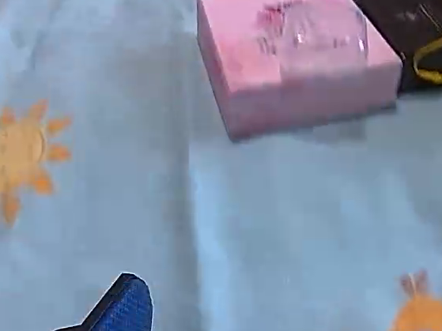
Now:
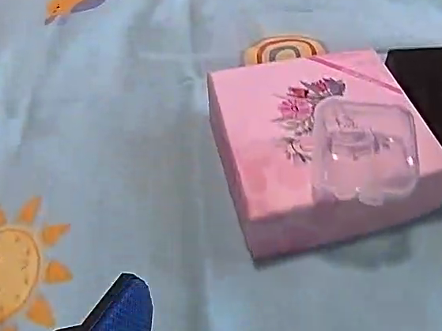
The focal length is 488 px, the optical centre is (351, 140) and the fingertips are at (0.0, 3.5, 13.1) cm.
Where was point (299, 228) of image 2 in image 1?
[270, 106]
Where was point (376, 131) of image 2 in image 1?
[336, 33]
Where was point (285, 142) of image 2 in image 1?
[259, 40]
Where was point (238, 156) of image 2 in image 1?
[221, 50]
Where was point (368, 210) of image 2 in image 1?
[328, 89]
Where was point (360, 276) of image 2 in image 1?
[322, 148]
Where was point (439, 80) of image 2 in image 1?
[393, 7]
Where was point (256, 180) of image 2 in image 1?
[234, 65]
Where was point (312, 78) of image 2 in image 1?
out of view
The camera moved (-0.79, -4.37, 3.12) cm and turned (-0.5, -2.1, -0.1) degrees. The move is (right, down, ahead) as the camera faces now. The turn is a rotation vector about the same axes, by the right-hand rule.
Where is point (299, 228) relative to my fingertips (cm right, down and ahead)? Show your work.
In image 1: (270, 106)
Lens distortion: small
Corrected for the turn = (270, 106) rotated by (0.5, 2.1, 0.1) degrees = (288, 102)
Disparity in y = 102 - 228 = -126 px
Pixels from centre = 102 - 140 = -38 px
Depth = (focal length · move down - pixels from centre · move ahead) / disparity = (488 · (-4.37) - (-38) · 3.12) / (-126) = (-2132.56 - (-118.56)) / (-126) = -2014 / (-126) = 16.0 cm
Right of the camera = (x - centre x) · depth / focal length = (299 - 351) · 16.0 / 488 = -1.7 cm
Down from the camera = (y - centre y) · depth / focal length = (228 - 140) · 16.0 / 488 = 2.9 cm
Offset = (right, down, depth) - fingertips = (-1.7, 2.9, 16.0) - (0.0, 3.5, 13.1) = (-1.7, -0.6, 2.9) cm
Between the fingers? no
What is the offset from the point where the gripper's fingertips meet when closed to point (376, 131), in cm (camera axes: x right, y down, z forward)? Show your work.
In image 1: (336, 33)
Lens distortion: small
Corrected for the turn = (336, 33) rotated by (0.5, 2.1, 0.1) degrees = (354, 29)
Disparity in y = 29 - 131 = -102 px
Pixels from centre = 29 - 140 = -111 px
Depth = (focal length · move down - pixels from centre · move ahead) / disparity = (488 · (-4.37) - (-111) · 3.12) / (-102) = (-2132.56 - (-346.32)) / (-102) = -1786.24 / (-102) = 17.5 cm
Right of the camera = (x - centre x) · depth / focal length = (376 - 351) · 17.5 / 488 = 0.9 cm
Down from the camera = (y - centre y) · depth / focal length = (131 - 140) · 17.5 / 488 = -0.3 cm
Offset = (right, down, depth) - fingertips = (0.9, -0.3, 17.5) - (0.0, 3.5, 13.1) = (0.9, -3.8, 4.4) cm
Between the fingers? no
